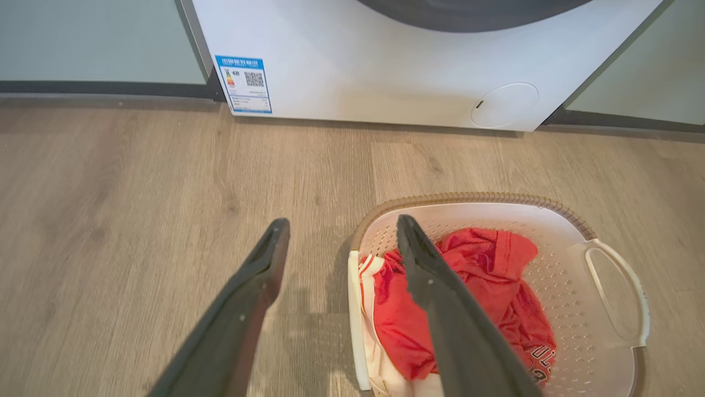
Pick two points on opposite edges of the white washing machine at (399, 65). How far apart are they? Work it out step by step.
Physical size ≈ 59.8 cm
Endpoints: (214, 65), (600, 65)
Size in the image = 600 - 214 = 386 px
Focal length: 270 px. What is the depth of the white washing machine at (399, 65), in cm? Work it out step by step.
Distance = focal length · physical size / size in the image = 270 · 59.8 / 386 = 41.8 cm
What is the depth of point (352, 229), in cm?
44.0
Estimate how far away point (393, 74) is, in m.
0.414
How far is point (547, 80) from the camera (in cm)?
43.5
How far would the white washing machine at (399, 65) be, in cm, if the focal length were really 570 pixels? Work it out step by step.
Distance = focal length · physical size / size in the image = 570 · 59.8 / 386 = 88.3 cm
